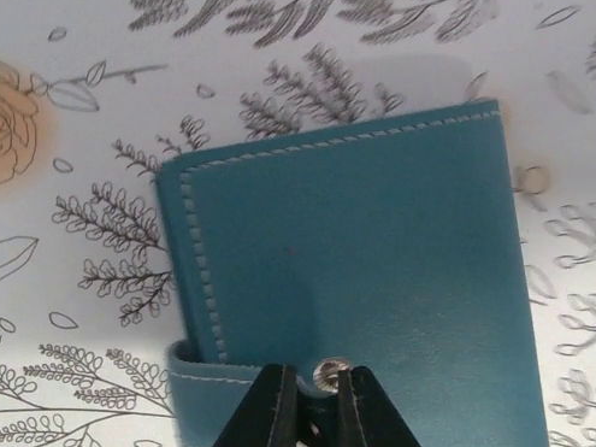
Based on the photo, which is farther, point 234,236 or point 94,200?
point 94,200

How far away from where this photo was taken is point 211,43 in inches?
4.76

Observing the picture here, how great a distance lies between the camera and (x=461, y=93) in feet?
0.410

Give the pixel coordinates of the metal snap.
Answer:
(328, 374)

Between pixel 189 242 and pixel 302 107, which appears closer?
pixel 189 242

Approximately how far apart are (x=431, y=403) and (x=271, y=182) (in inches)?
2.31

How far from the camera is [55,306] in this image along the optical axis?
126 millimetres

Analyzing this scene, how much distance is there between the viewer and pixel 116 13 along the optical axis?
11.9 cm

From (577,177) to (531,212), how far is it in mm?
15

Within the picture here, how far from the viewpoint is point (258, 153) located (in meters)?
0.104

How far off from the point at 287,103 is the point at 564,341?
93 mm

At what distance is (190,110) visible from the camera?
122 mm

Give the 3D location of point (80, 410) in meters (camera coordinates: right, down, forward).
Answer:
(-0.053, 0.045, 0.129)

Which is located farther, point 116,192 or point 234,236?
point 116,192

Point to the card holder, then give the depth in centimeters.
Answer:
(364, 268), 10.3 centimeters

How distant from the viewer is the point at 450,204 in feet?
0.355

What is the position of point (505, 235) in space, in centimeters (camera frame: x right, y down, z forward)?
(4.6, 0.3, 11.4)

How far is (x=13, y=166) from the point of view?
0.122 metres

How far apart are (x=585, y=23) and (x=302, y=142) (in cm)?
8.0
